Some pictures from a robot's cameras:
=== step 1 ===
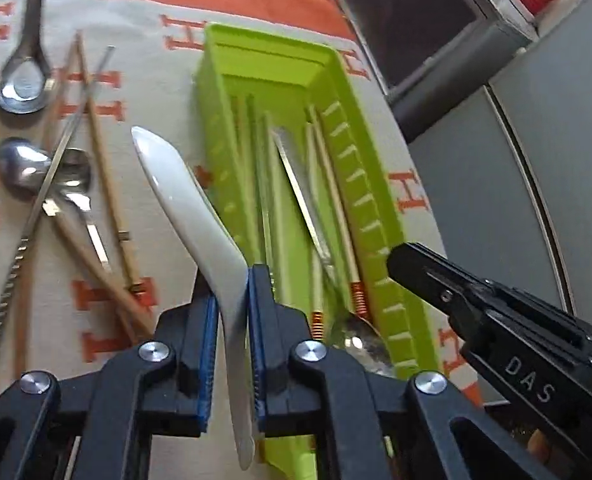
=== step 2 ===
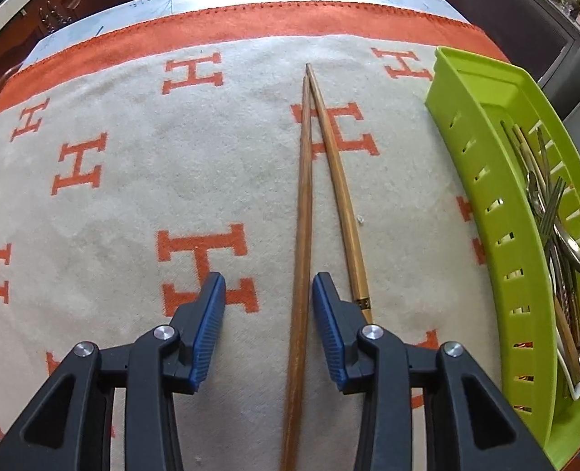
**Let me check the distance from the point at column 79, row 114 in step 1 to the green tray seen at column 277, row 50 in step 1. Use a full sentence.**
distance from the point at column 79, row 114 in step 1 to the green tray seen at column 277, row 50 in step 1 is roughly 6.2 inches

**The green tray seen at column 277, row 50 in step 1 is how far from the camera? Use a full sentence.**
The camera sees the green tray seen at column 277, row 50 in step 1 at a depth of 11.0 inches.

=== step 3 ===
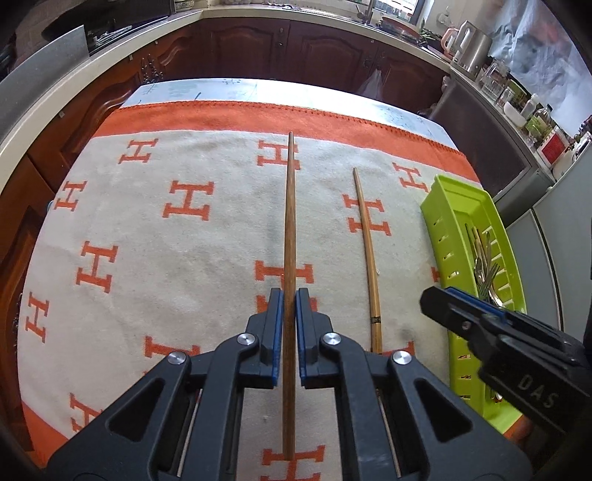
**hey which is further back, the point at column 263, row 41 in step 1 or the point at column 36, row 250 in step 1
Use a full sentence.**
Between the point at column 263, row 41 in step 1 and the point at column 36, row 250 in step 1, the object deeper in the scene is the point at column 263, row 41 in step 1.

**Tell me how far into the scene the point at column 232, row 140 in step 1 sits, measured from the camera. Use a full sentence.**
The depth of the point at column 232, row 140 in step 1 is 8.3 inches.

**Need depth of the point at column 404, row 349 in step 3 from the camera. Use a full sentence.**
The z-distance from the camera to the point at column 404, row 349 in step 3 is 6.2 inches.

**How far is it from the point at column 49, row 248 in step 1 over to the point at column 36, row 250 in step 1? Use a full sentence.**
The point at column 36, row 250 in step 1 lies at a distance from the point at column 49, row 248 in step 1 of about 0.3 inches.

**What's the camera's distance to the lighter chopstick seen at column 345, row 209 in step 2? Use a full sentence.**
The distance from the camera to the lighter chopstick seen at column 345, row 209 in step 2 is 5.6 inches.

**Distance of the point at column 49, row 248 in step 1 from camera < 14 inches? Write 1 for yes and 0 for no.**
1

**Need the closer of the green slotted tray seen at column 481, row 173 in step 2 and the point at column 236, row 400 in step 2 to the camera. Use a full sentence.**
Between the point at column 236, row 400 in step 2 and the green slotted tray seen at column 481, row 173 in step 2, the nearer to the camera turns out to be the point at column 236, row 400 in step 2.

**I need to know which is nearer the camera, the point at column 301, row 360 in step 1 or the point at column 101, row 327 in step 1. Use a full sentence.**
Between the point at column 301, row 360 in step 1 and the point at column 101, row 327 in step 1, the one more in the foreground is the point at column 301, row 360 in step 1.

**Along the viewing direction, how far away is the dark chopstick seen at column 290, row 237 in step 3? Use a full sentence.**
The camera is separated from the dark chopstick seen at column 290, row 237 in step 3 by 5.8 inches.

